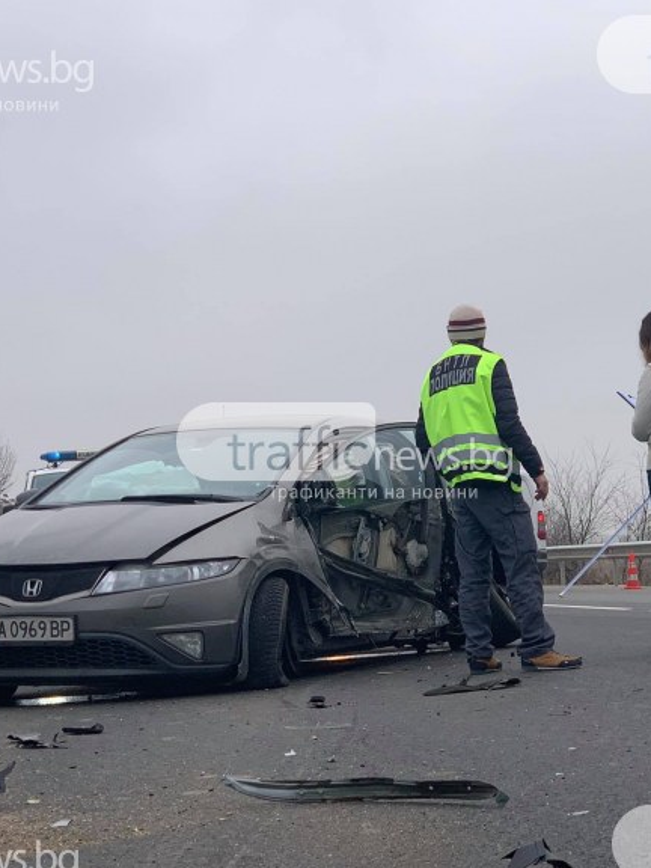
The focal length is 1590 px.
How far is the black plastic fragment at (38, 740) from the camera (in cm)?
634.4
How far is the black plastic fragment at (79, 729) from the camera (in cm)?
671.7
